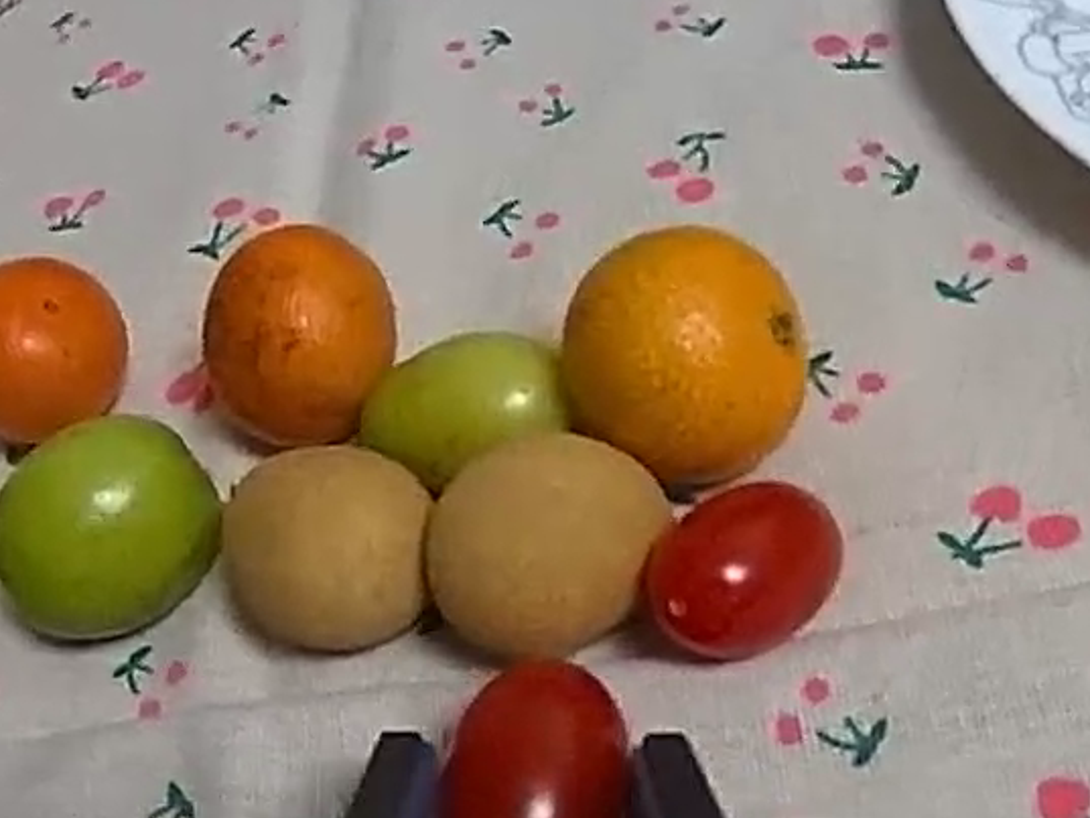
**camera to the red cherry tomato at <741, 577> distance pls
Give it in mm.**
It's 172 millimeters away.

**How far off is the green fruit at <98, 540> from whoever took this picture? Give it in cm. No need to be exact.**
About 20 centimeters.

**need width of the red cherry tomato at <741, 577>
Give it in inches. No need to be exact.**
1 inch, roughly.

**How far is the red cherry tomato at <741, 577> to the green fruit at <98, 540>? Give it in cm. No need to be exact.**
Best guess: 9 centimeters.

